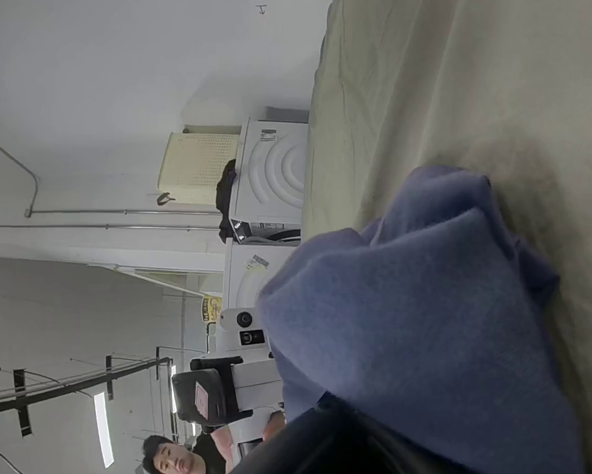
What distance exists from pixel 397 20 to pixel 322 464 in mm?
223

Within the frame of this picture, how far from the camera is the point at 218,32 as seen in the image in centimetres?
109.5

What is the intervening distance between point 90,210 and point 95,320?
220.6 cm

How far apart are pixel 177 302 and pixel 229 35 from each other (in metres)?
5.517

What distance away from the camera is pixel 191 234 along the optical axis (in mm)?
2252

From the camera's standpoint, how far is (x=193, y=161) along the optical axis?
166.3 centimetres

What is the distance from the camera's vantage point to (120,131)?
178.2cm

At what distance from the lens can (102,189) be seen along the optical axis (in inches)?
91.72

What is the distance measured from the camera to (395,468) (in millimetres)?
56

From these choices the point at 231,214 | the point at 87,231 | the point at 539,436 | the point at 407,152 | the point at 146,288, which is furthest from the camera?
the point at 146,288

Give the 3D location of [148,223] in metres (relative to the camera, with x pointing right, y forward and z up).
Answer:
(-1.179, 2.266, 0.117)

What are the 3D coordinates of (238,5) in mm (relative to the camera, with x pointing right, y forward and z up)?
(-265, 957, 893)

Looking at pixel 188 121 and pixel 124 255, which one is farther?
pixel 124 255

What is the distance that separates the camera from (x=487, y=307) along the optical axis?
5.8cm

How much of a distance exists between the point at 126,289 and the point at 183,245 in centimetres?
302.1

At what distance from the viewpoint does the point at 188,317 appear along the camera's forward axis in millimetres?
5694

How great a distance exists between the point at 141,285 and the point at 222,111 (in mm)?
4187

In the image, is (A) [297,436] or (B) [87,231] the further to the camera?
(B) [87,231]

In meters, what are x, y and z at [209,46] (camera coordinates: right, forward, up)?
(-0.417, 1.166, 0.845)

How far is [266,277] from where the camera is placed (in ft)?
4.190

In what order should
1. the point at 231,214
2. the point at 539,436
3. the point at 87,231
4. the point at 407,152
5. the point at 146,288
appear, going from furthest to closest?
the point at 146,288 > the point at 87,231 > the point at 231,214 > the point at 407,152 > the point at 539,436

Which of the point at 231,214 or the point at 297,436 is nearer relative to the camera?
the point at 297,436

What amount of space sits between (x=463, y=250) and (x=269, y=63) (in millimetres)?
1454
